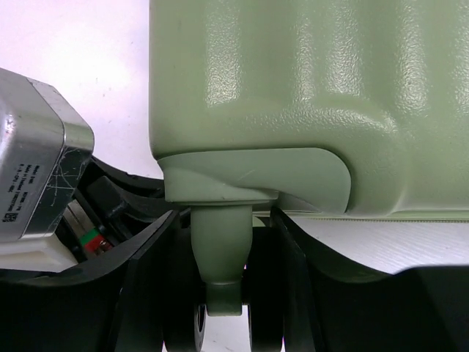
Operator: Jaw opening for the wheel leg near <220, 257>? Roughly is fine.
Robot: 2cm
